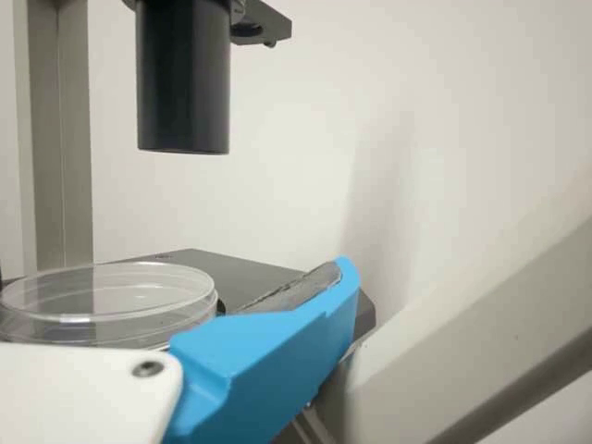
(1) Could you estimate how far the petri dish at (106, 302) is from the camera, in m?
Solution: 0.148 metres
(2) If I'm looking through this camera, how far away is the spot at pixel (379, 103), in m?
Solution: 0.335 metres
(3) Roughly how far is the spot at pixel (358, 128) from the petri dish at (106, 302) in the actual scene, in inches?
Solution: 10.3 inches
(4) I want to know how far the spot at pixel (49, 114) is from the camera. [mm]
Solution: 270 millimetres
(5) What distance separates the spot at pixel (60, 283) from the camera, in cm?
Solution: 16.1 centimetres
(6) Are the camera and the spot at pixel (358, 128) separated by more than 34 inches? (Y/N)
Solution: N
